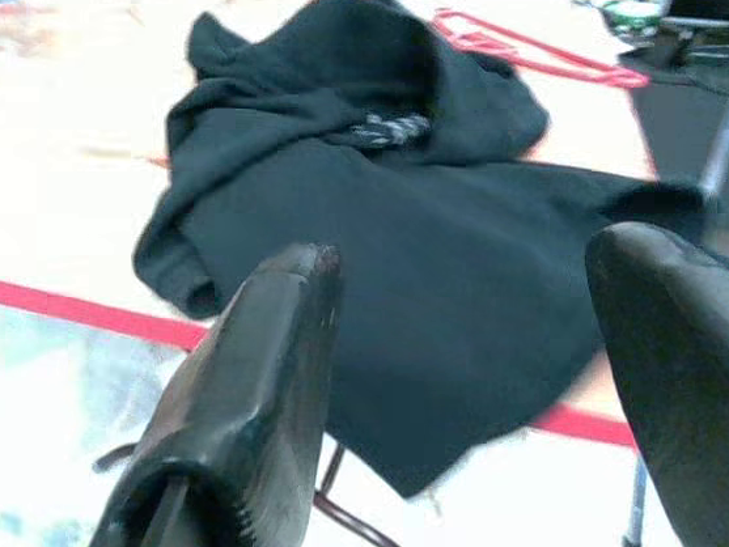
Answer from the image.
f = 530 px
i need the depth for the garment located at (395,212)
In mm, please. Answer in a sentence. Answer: The garment located at (395,212) is at a depth of 246 mm.
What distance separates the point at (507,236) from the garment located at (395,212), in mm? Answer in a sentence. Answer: The distance from the point at (507,236) to the garment located at (395,212) is 52 mm.
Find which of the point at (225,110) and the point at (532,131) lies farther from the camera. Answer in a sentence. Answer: Of the point at (225,110) and the point at (532,131), the more remote from the camera is the point at (532,131).
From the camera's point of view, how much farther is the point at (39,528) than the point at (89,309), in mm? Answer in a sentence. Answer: The difference in camera distance, the point at (39,528) minus the point at (89,309), is 662 mm.
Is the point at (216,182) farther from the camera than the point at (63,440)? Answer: No
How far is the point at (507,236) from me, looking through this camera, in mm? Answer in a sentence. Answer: Relative to the camera, the point at (507,236) sits at a depth of 238 mm.
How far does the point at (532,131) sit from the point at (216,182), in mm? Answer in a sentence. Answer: From the point at (216,182) to the point at (532,131) it is 214 mm.
